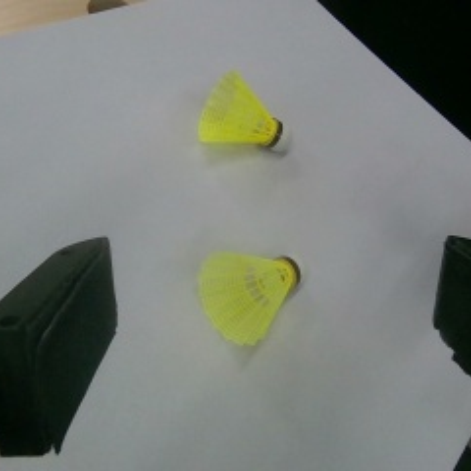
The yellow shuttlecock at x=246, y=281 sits 28.7 cm from the camera.
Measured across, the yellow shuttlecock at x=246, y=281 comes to 5.8 cm.
